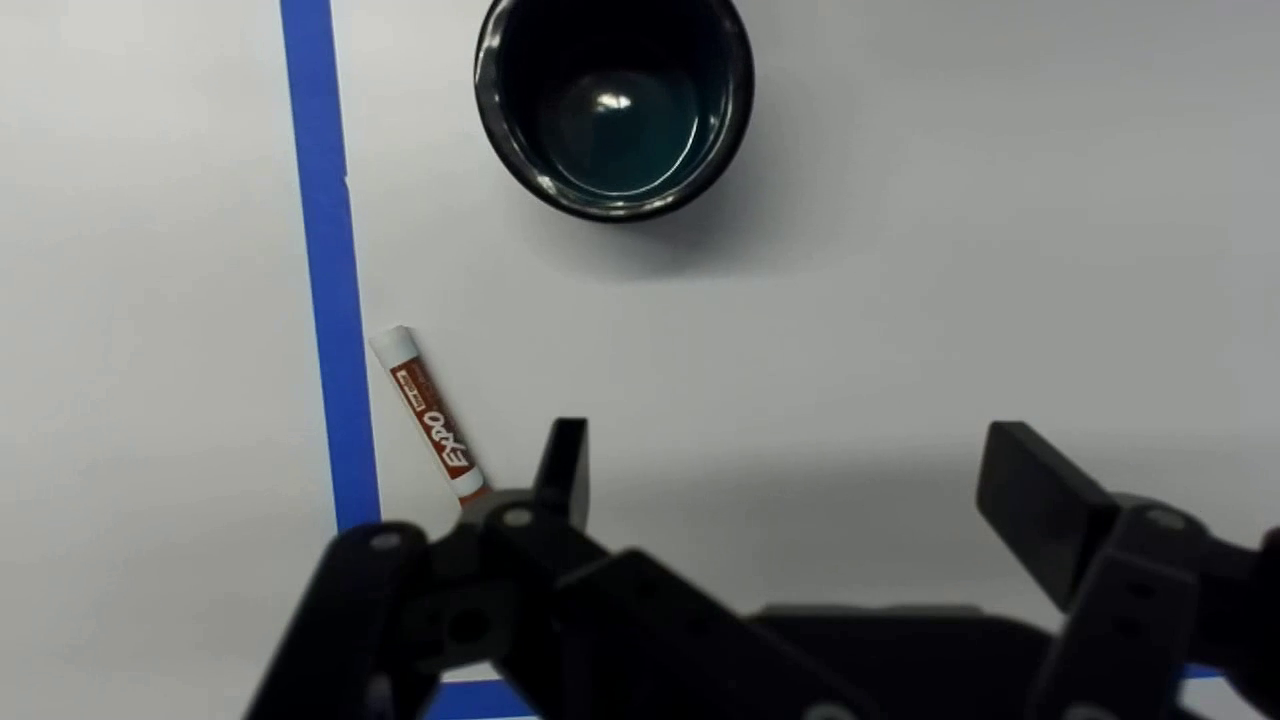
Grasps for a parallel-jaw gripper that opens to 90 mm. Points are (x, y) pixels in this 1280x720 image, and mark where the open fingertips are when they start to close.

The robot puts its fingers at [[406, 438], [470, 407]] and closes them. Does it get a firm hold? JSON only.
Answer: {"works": true}

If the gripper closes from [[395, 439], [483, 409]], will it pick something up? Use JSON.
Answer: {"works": true}

